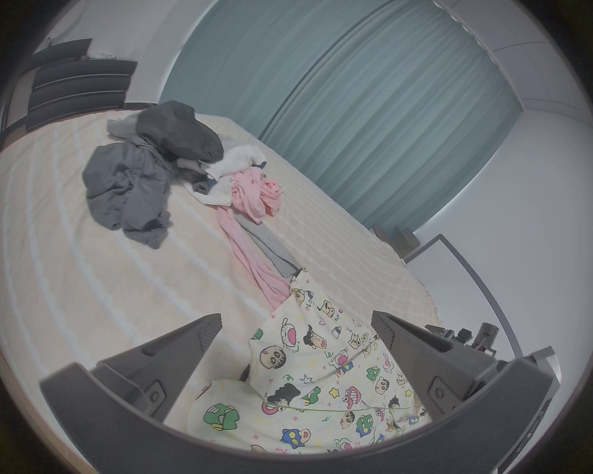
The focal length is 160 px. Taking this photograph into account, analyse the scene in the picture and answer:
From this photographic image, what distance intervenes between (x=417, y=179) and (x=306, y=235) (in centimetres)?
135.2

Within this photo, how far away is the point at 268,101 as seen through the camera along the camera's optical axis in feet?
3.640

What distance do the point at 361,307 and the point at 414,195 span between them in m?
1.369

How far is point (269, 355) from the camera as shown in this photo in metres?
0.199

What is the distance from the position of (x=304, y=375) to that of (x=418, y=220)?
1.764 metres

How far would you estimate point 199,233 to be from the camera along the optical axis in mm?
295

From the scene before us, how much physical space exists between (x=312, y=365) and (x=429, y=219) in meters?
1.798

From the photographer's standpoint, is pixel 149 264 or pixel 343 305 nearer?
pixel 149 264

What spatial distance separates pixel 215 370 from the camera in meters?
0.162

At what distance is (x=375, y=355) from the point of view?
0.339 m

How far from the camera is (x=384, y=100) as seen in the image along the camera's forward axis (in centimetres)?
92.7

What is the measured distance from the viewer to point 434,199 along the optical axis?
124.4 cm

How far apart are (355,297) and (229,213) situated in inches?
17.95

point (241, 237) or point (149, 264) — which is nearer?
point (149, 264)

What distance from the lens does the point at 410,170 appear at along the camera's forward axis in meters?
1.172

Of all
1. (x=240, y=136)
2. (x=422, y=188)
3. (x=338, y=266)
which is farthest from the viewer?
(x=422, y=188)

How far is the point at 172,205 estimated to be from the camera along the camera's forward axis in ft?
0.949

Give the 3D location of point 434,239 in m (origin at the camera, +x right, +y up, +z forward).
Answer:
(1.239, -0.018, 1.157)

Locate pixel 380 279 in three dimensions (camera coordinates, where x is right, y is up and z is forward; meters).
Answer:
(0.418, -0.210, 0.720)

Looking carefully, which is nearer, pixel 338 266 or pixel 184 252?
pixel 184 252

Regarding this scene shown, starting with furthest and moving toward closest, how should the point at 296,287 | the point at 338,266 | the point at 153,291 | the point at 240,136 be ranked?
the point at 240,136 > the point at 338,266 > the point at 296,287 > the point at 153,291

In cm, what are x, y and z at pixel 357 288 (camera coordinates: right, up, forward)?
(21.9, -18.6, 53.5)

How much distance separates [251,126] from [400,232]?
1.775m
